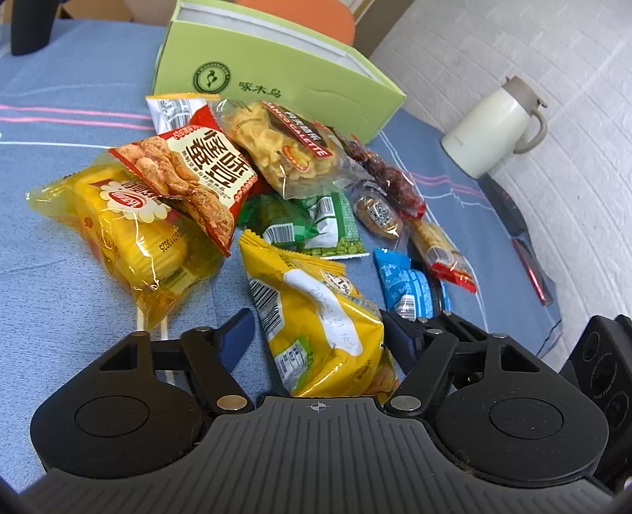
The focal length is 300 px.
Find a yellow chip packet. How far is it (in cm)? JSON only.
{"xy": [316, 316], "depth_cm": 12.7}
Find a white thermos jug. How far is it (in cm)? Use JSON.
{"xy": [493, 126], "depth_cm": 51.3}
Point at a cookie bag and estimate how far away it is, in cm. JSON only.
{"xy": [284, 146], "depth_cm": 19.0}
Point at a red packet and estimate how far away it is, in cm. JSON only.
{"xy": [189, 178], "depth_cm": 14.4}
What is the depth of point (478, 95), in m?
0.66
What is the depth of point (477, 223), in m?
0.45
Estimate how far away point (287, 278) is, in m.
0.13
